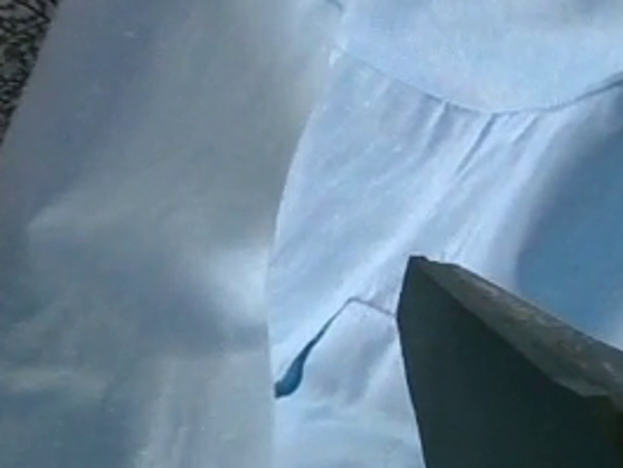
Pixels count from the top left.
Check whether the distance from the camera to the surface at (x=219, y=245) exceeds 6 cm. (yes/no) yes
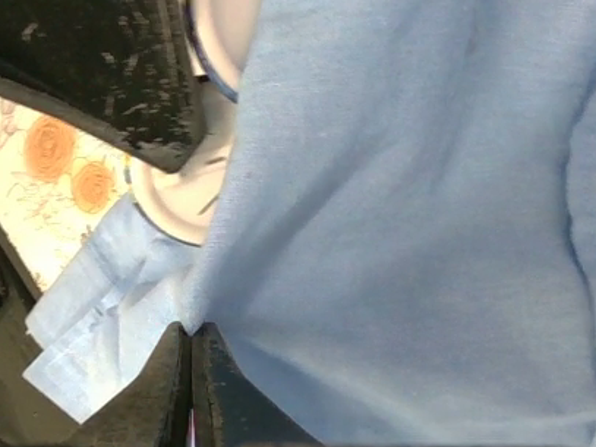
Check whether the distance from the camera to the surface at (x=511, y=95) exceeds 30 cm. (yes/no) no
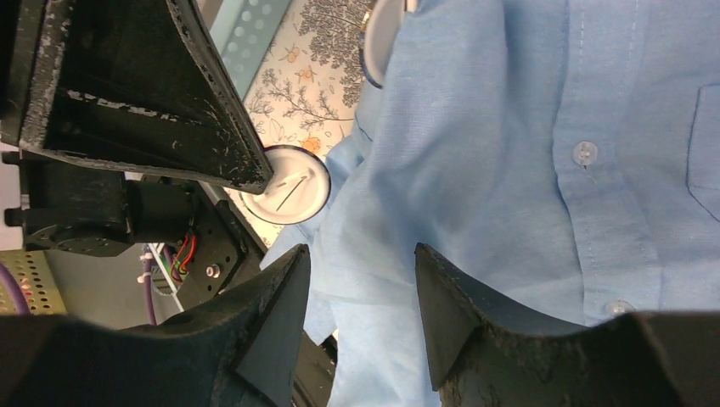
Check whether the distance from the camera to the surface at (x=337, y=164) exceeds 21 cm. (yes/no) yes
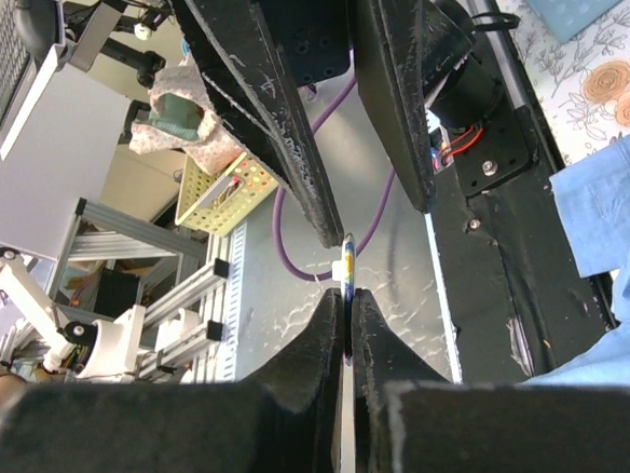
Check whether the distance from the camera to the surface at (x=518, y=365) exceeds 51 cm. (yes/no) no
